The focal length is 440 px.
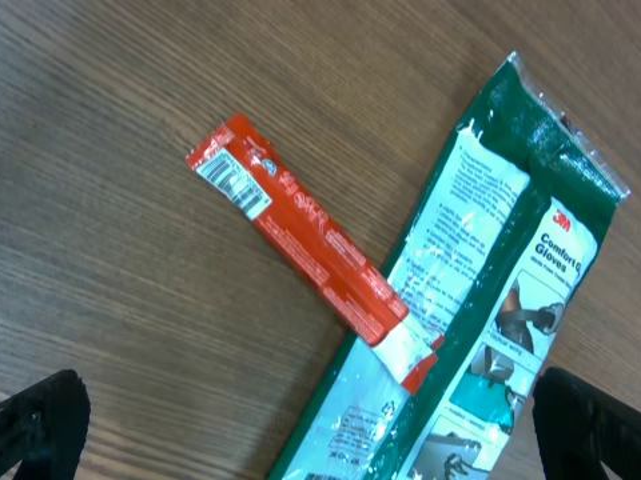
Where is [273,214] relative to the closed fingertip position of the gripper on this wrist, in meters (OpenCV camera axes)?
(-0.019, -0.046, 0.101)

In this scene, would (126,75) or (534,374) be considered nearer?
(126,75)

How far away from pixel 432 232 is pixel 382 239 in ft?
0.08

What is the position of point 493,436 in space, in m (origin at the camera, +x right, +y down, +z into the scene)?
(0.099, 0.113, 0.248)

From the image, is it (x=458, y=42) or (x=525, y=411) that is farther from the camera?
(x=458, y=42)

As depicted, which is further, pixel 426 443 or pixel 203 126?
pixel 426 443

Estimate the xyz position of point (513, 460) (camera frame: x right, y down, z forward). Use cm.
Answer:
(12.7, 14.5, 28.4)

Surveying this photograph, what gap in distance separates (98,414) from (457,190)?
7.61 inches

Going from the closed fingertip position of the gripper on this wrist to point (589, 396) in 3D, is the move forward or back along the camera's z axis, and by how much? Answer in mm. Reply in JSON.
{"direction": "back", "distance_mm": 18}

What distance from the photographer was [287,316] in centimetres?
21.3

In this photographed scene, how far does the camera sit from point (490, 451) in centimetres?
24.8

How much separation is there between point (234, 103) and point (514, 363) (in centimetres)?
20.8

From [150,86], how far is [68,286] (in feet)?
0.29

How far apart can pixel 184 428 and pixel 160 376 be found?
0.03 metres

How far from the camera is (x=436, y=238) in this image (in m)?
0.23

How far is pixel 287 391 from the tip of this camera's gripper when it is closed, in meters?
0.13

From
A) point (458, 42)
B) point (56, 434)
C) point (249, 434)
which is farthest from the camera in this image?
point (458, 42)

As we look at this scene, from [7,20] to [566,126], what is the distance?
280mm

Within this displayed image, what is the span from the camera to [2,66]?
0.16 meters

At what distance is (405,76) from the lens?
22.4cm

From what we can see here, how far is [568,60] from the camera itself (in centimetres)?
26.5

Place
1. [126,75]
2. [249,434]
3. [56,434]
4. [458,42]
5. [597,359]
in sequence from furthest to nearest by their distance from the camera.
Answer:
[597,359]
[458,42]
[249,434]
[126,75]
[56,434]

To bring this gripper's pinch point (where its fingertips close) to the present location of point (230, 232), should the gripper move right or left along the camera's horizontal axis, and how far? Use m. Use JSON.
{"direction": "left", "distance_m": 0.039}

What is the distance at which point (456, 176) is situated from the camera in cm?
22.9

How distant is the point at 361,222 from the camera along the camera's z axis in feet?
0.73

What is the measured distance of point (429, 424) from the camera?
23.6cm

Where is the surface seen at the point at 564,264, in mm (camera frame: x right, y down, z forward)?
(145, 15, 258)
